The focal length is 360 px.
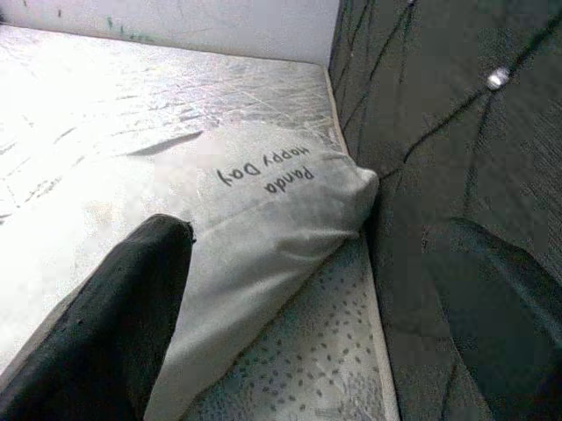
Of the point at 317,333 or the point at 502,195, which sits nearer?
the point at 502,195

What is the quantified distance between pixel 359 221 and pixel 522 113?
12.25 inches

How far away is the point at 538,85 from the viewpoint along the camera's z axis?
252mm

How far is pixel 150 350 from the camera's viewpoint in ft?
0.246

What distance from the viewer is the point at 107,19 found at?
4.331 ft

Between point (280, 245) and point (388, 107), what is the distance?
30.7cm

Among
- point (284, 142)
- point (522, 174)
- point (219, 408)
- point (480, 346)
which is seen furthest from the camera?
point (284, 142)

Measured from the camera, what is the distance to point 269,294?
15.47 inches

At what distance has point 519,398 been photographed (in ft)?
0.220

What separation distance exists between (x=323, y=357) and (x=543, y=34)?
38.7 centimetres

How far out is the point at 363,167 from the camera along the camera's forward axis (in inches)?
26.58

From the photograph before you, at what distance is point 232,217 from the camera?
40.5cm

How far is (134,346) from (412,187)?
0.426 metres

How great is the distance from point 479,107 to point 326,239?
0.236 m

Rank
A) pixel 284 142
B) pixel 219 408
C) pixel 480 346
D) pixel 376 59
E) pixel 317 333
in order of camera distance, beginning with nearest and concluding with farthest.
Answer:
1. pixel 480 346
2. pixel 219 408
3. pixel 317 333
4. pixel 284 142
5. pixel 376 59

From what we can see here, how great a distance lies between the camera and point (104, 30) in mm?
1342

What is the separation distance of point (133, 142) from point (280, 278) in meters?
0.561

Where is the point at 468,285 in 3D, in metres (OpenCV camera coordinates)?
(0.043, 0.018, 0.082)

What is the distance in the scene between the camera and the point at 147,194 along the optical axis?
0.401 meters

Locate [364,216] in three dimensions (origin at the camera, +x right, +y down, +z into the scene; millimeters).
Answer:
(132, 16, 569)

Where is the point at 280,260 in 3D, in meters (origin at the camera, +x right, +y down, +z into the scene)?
(-0.002, 0.063, 0.410)

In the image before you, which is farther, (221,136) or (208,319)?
(221,136)
